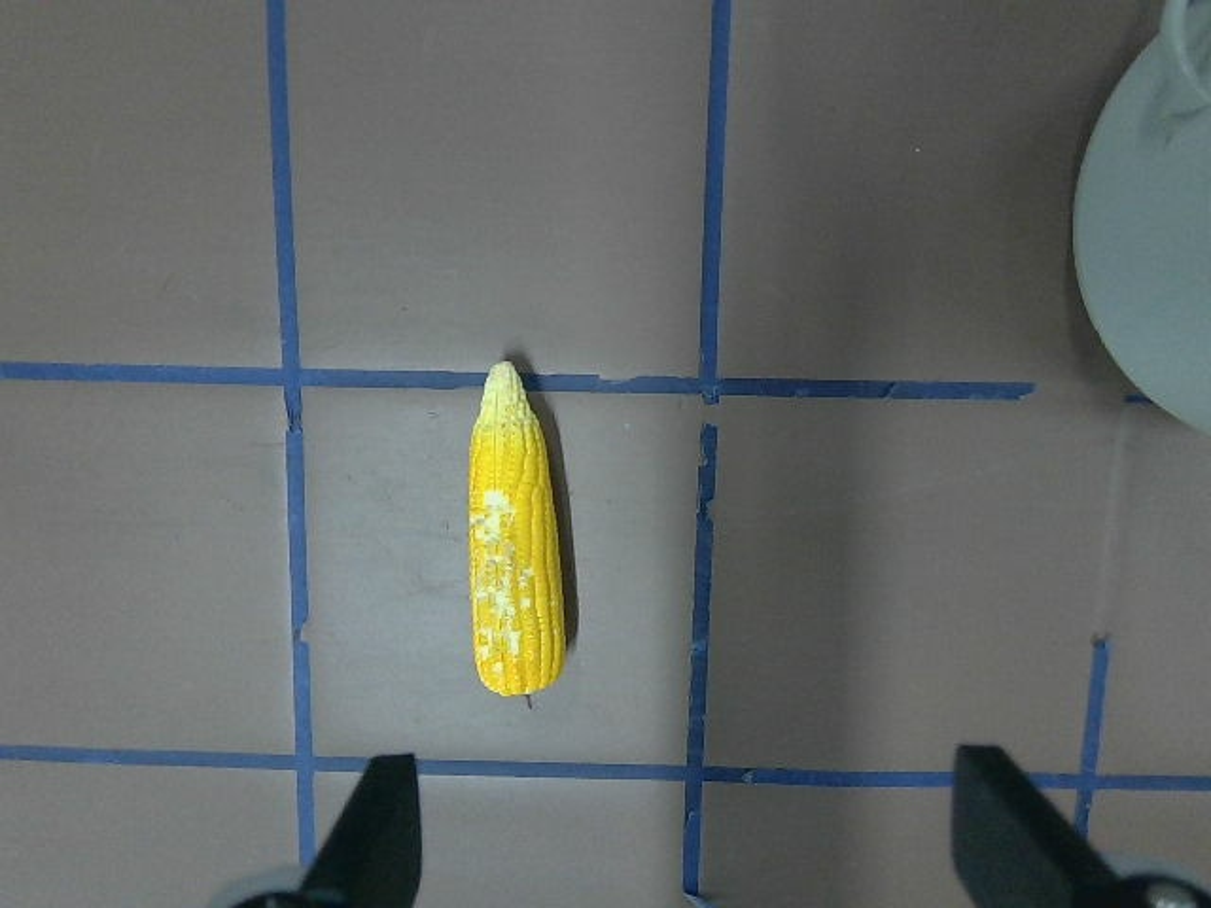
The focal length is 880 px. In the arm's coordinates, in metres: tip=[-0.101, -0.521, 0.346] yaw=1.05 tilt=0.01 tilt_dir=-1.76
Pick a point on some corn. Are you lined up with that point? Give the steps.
Corn: at (511, 534)
Spot straight below the gripper: (640, 486)
Offset right in the image ≈ -0.070 m
Offset up in the image ≈ -0.018 m
Image right, in the arm's axes = (cos(yaw), sin(yaw)) = (cos(1.05), sin(1.05)) = (0.498, 0.867)
Image up, in the arm's axes = (-sin(yaw), cos(yaw)) = (-0.867, 0.498)
Move = offset right × image right + offset up × image up = -0.070 × (0.498, 0.867) + (-0.018) × (-0.867, 0.498) = (-0.019, -0.070) m
New position = tip + move = (-0.101, -0.521) + (-0.019, -0.070) = (-0.120, -0.591) m
Length of the move = √((-0.019)² + (-0.070)²) = 0.073 m
Lined up (within 0.02 m)? 0.073 ≥ 0.02, so no
